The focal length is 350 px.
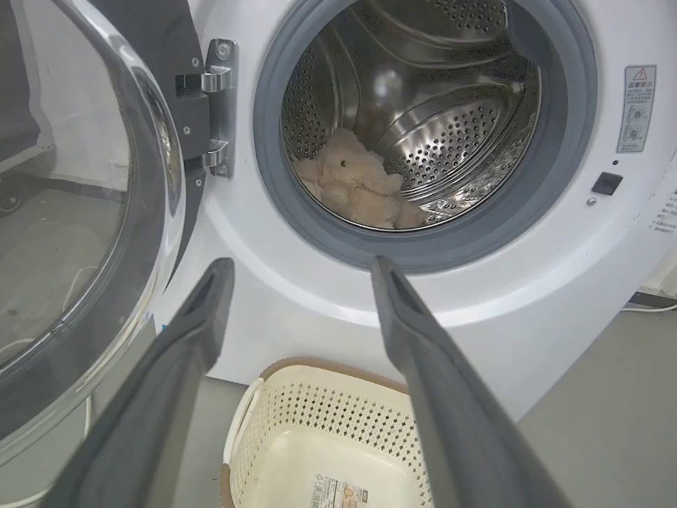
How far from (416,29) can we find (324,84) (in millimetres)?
191

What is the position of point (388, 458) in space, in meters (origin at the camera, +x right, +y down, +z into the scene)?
(0.076, 0.324, 0.556)

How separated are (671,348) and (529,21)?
1063 millimetres

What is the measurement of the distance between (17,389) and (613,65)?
0.551 m

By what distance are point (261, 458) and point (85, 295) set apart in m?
0.381

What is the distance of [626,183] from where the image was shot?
369 millimetres

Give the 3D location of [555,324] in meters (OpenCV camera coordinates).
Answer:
(0.270, 0.089, 0.456)

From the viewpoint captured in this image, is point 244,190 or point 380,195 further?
point 380,195

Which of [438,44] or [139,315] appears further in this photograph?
[438,44]

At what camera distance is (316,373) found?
0.512 meters

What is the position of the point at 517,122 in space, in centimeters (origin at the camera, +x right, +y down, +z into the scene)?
(35.0, -26.0, 69.9)

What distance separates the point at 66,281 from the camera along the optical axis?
25.7 centimetres

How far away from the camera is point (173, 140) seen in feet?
0.613

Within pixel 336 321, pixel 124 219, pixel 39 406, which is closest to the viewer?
pixel 39 406

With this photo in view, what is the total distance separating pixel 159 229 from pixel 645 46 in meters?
0.427

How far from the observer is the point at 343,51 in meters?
0.637

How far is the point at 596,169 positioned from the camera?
0.364 meters

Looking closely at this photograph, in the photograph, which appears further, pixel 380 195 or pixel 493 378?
pixel 380 195

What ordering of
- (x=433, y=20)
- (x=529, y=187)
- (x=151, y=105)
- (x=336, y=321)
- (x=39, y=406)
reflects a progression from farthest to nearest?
1. (x=433, y=20)
2. (x=336, y=321)
3. (x=529, y=187)
4. (x=39, y=406)
5. (x=151, y=105)

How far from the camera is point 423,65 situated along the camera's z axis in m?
0.652

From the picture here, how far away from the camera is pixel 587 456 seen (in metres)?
0.657

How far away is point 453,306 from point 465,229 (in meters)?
0.103

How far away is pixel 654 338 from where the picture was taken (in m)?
0.977
